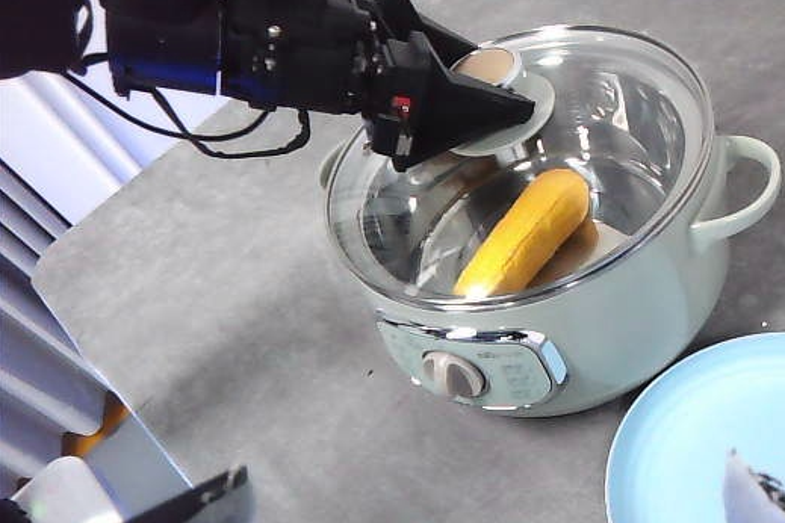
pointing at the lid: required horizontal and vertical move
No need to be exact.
Roughly 9 cm to the right and 5 cm up.
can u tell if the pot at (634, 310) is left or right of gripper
My answer: right.
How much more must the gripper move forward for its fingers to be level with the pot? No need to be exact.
I'd say 25 cm.
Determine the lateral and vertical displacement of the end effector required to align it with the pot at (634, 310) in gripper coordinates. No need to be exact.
In the end effector's frame, pointing the fingers straight at the pot at (634, 310) calls for a shift of 8 cm to the right and 4 cm down.
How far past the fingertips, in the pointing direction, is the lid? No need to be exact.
38 cm.
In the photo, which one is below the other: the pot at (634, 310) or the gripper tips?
In the photo, the gripper tips are below the pot at (634, 310).
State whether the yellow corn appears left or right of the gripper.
From what I can see, right.
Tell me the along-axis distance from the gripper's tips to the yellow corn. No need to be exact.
32 cm along the approach axis.
